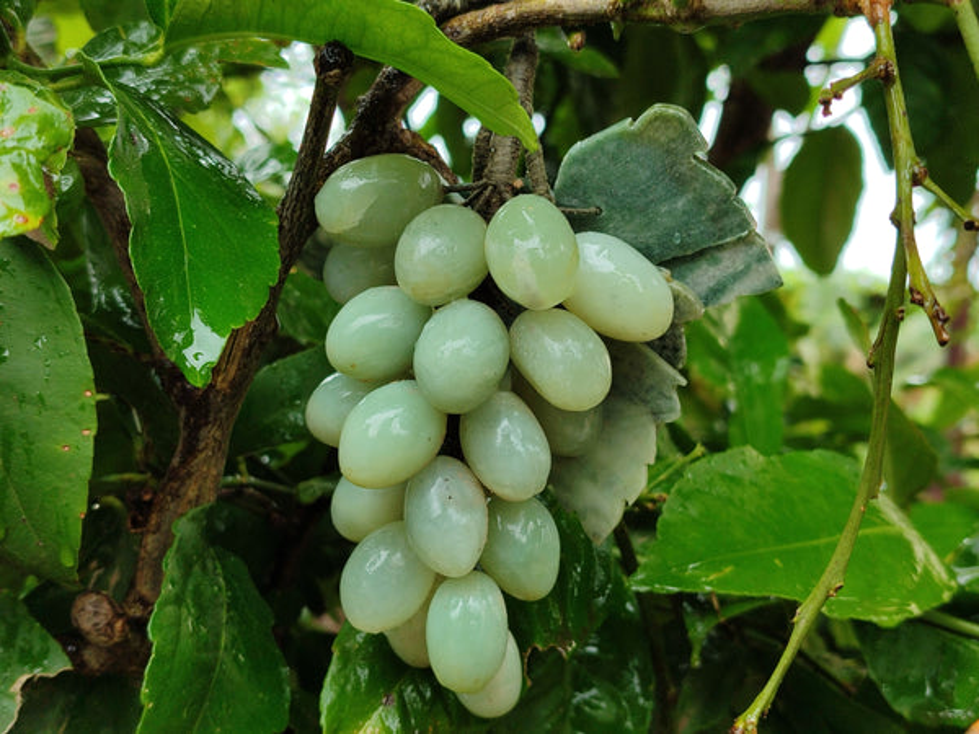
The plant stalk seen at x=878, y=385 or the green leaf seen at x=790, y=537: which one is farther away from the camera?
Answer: the green leaf
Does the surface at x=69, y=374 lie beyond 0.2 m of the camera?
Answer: yes
